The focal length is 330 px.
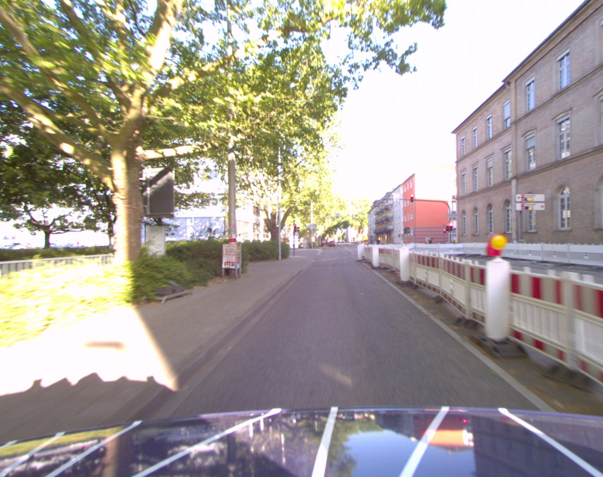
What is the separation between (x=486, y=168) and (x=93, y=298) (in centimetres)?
3120

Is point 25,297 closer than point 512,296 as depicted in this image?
No

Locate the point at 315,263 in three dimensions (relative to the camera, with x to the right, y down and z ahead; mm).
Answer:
(1114, 1764, 22967)

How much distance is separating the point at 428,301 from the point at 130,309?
6.79 meters

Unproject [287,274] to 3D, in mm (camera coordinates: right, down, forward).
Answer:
(-502, 1612, 14637)

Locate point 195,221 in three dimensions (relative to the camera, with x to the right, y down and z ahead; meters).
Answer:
(-16.15, -2.65, 53.44)

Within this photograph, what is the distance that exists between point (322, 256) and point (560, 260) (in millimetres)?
19297

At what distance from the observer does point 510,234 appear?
2432cm

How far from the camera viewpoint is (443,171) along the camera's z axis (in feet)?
170

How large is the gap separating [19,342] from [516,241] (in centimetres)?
2302

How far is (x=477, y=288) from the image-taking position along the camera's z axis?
4.77m

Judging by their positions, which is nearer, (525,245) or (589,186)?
(589,186)

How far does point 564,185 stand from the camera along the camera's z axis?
17941 mm

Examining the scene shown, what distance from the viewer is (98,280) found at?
279 inches

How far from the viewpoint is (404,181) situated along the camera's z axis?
5961 cm

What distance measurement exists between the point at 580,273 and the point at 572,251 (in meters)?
1.97

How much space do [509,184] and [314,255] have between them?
60.3 ft

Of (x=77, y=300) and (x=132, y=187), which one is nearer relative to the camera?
(x=77, y=300)

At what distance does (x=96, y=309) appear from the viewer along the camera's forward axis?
6215mm

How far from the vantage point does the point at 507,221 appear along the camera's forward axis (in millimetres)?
25212

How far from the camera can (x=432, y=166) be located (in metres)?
54.5

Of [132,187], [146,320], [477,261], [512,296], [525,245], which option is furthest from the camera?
[477,261]

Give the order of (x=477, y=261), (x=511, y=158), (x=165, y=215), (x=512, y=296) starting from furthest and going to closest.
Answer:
1. (x=511, y=158)
2. (x=477, y=261)
3. (x=165, y=215)
4. (x=512, y=296)
